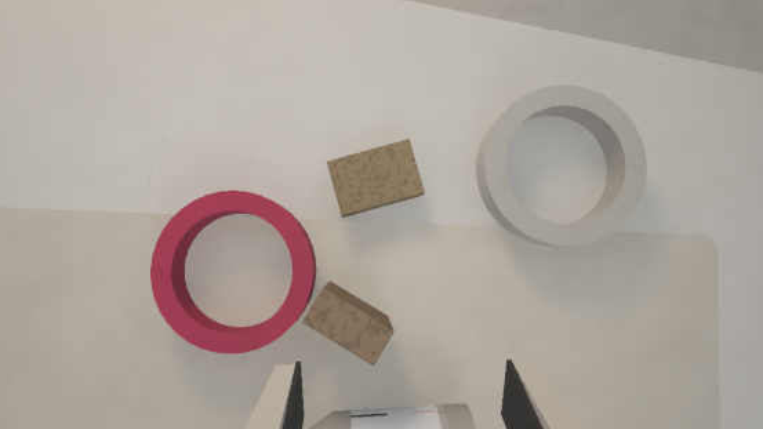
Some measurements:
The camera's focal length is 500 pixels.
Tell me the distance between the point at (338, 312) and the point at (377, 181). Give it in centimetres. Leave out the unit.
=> 10
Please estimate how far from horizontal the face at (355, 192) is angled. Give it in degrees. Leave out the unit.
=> 0
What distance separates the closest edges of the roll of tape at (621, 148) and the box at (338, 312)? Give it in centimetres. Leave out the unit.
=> 10
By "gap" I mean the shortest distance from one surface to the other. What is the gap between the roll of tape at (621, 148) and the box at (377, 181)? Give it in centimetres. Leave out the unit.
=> 4
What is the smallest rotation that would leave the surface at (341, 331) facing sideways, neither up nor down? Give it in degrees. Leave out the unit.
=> 90
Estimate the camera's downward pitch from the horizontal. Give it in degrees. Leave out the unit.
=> 85
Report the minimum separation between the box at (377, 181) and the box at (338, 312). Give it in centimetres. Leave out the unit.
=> 4
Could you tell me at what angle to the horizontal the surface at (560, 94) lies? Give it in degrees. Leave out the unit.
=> 0
